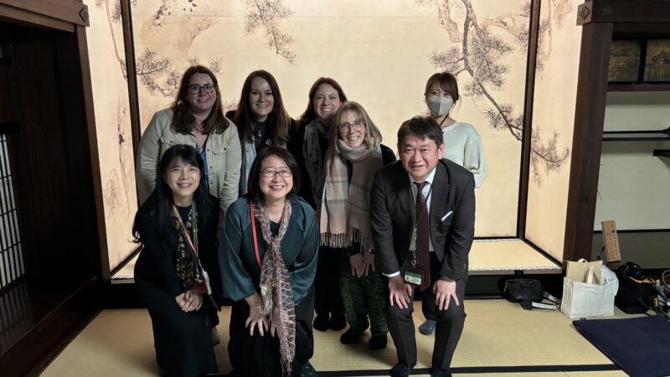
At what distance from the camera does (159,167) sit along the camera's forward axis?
2131 millimetres

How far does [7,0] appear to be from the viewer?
2.15m

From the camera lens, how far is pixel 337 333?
276 centimetres

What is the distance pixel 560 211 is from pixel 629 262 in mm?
533

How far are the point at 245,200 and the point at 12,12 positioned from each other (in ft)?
4.58

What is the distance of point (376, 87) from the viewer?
3.60 m

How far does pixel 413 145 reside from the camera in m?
2.07

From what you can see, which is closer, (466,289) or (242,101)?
(242,101)

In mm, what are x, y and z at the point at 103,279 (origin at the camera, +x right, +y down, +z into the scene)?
(-1452, 570, 3033)

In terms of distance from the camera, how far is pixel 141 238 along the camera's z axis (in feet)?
7.20

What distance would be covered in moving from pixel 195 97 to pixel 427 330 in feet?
5.85

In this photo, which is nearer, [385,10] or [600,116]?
[600,116]

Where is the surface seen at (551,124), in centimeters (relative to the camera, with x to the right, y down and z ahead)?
(151, -45, 337)

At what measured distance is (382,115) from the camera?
3.64 meters

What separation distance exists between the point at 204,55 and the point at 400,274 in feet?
7.17

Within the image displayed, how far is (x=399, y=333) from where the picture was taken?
2277 millimetres

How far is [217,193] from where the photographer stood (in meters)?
2.51

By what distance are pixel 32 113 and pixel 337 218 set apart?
192cm

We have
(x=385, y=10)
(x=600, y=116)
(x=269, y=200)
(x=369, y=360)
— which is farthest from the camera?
(x=385, y=10)

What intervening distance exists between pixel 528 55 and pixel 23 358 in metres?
3.66

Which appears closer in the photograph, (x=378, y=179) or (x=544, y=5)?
(x=378, y=179)

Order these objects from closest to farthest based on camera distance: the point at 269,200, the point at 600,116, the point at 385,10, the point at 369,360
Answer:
the point at 269,200 → the point at 369,360 → the point at 600,116 → the point at 385,10

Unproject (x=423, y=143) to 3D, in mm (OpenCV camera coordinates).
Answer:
(377, -191, 2062)
